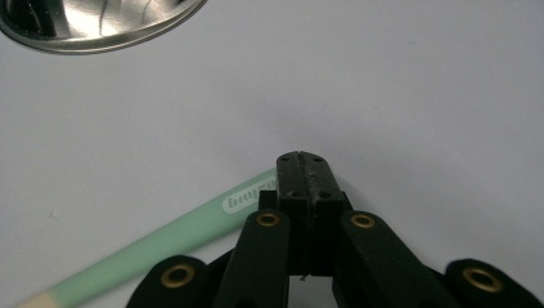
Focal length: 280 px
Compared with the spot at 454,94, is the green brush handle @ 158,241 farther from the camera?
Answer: No.
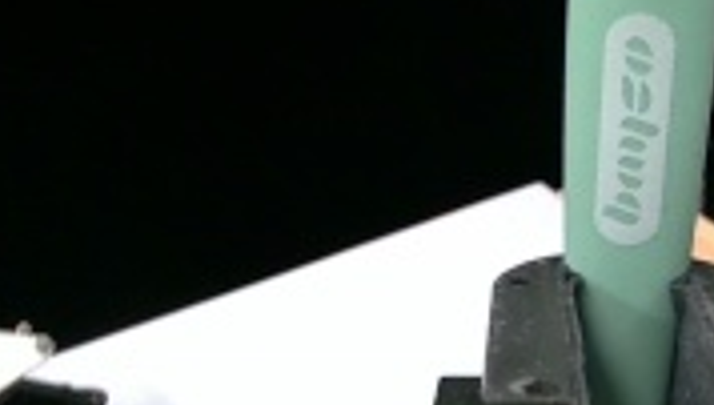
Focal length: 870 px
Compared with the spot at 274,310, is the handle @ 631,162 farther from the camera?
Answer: No.
